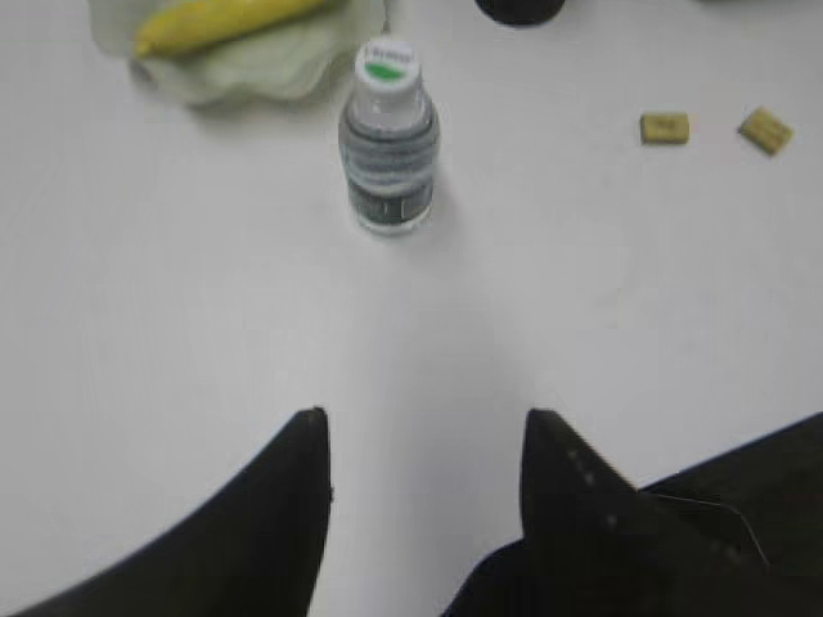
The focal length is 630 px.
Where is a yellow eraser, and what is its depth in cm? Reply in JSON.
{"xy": [761, 127], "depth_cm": 47.9}
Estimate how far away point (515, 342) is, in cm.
44.2
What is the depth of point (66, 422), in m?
0.423
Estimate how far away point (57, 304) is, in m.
0.446
